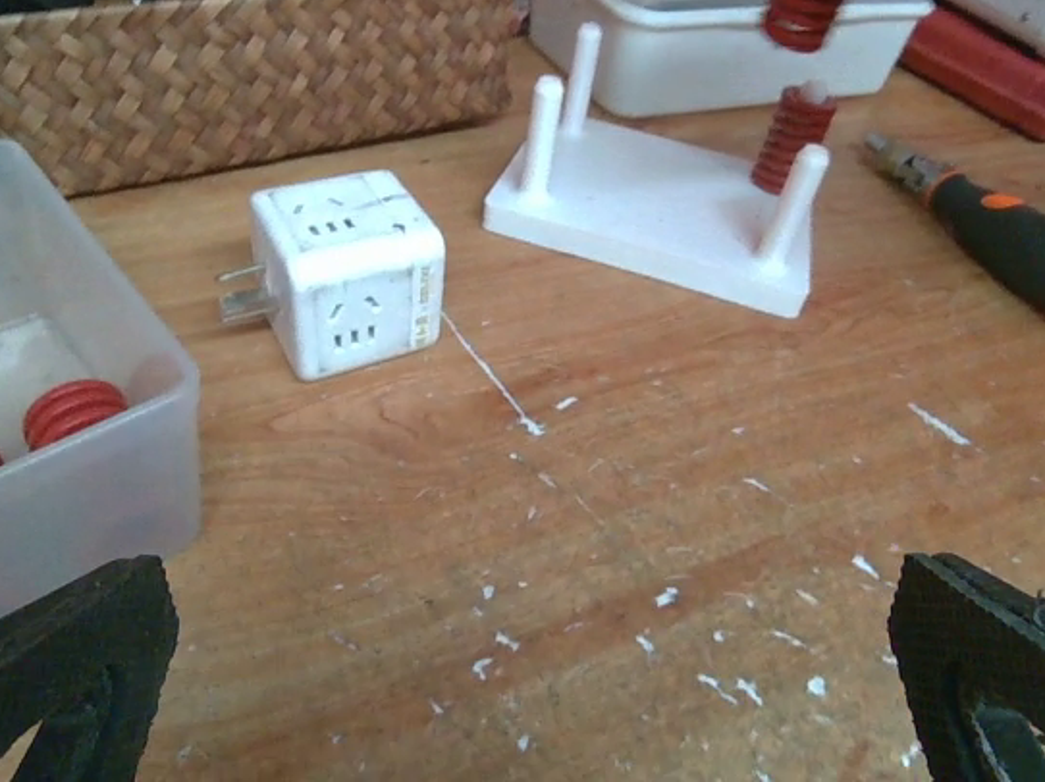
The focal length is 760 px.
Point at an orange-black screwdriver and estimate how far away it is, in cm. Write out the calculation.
Position in the image: (1038, 257)
Opposite edges: (973, 258), (1014, 197)
Apparent size = sqrt((1014 - 973)^2 + (258 - 197)^2) = 73 px
True size ≈ 3.8 cm
Depth = focal length * true size / apparent size = 760 * 3.8 / 73 = 39.6 cm
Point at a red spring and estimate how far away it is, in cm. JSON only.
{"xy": [78, 405], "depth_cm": 22.3}
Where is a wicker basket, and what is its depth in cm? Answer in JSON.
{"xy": [120, 93], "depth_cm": 32.5}
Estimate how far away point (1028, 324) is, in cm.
37.7
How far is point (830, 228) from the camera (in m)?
0.42
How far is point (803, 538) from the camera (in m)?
0.26
